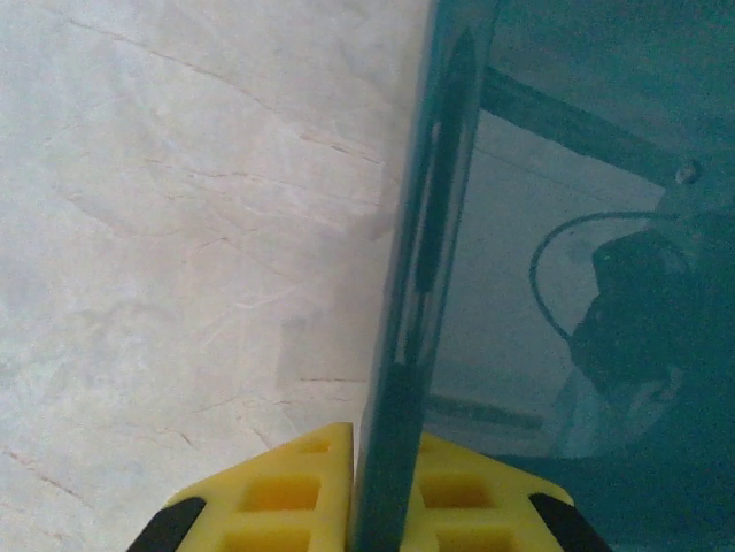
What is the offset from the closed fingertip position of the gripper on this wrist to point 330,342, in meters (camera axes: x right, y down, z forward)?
(-0.010, -0.016, 0.042)

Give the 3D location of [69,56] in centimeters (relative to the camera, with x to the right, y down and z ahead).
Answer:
(-8.5, -6.5, 13.1)

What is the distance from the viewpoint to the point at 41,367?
0.449 ft

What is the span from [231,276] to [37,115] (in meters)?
0.074

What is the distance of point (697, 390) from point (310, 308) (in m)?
0.119

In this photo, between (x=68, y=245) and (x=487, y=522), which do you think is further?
(x=68, y=245)

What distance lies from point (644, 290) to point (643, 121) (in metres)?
0.049

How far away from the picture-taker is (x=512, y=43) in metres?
0.125

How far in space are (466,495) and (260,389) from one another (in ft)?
0.267

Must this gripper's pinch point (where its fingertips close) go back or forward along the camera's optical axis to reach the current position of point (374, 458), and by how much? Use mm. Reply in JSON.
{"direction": "back", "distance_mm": 36}

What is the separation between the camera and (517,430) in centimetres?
13.3

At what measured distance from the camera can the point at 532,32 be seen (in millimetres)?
125

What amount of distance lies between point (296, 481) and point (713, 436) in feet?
0.448

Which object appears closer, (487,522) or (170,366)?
(487,522)

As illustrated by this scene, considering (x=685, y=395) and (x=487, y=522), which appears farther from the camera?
(x=685, y=395)

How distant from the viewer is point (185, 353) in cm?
13.6

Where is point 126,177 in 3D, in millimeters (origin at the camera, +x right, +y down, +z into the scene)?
(-69, -30, 133)

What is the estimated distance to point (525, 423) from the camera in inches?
5.23

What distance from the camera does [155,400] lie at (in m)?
0.137

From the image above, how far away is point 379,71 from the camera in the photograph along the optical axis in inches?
5.12

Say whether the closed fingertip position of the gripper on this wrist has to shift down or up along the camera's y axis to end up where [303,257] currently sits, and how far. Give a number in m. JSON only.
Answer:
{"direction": "up", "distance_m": 0.041}

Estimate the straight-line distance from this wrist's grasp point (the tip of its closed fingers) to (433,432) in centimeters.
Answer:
4.5

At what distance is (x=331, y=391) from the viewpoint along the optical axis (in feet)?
0.447

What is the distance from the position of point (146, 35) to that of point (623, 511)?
0.663ft

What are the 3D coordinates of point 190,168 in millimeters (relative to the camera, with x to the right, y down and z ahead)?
(-50, -32, 132)
